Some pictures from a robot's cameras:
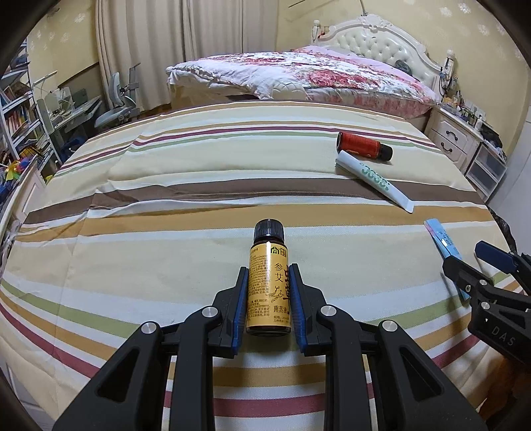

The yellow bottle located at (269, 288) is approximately 2.2cm in width.
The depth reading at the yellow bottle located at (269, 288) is 10.0cm.
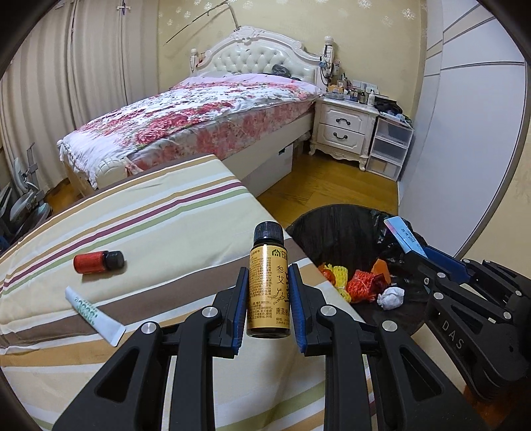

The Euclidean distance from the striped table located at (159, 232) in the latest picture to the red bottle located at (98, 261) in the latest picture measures 8.5cm.
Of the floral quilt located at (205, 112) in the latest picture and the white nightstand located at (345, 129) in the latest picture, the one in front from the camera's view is the floral quilt.
